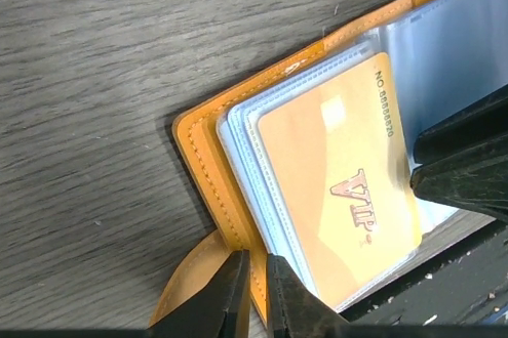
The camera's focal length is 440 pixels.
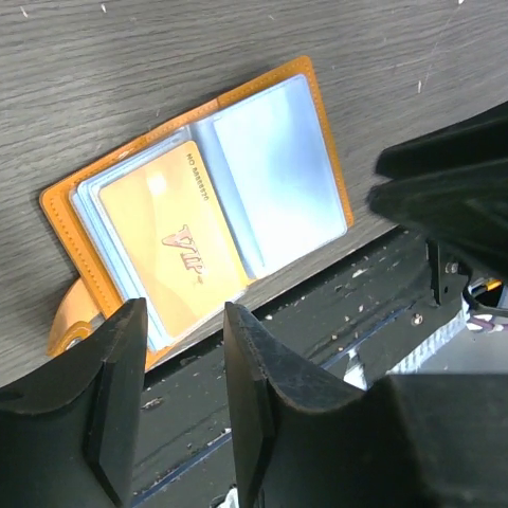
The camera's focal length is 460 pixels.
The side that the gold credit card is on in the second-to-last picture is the right.
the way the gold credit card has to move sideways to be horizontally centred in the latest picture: right.
